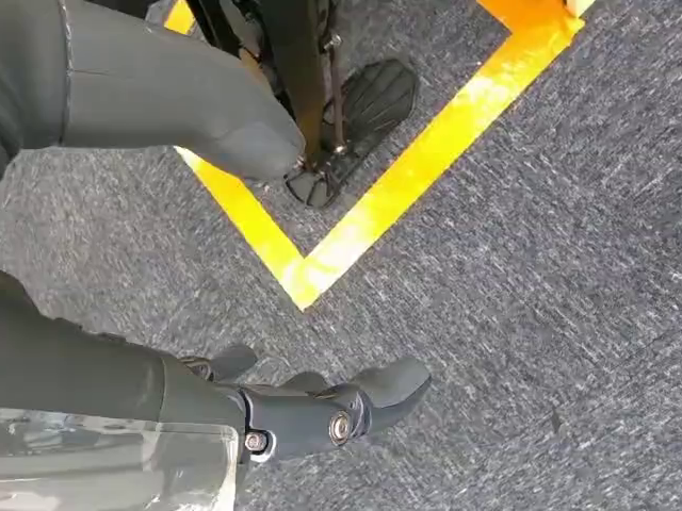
Q: Depth estimate for the grey carpet located at (x=599, y=267), please. Round it. Reply in plain English. Write 'NOT_FOUND' for anything that's not in the picture.
A: Its depth is about 56 centimeters.
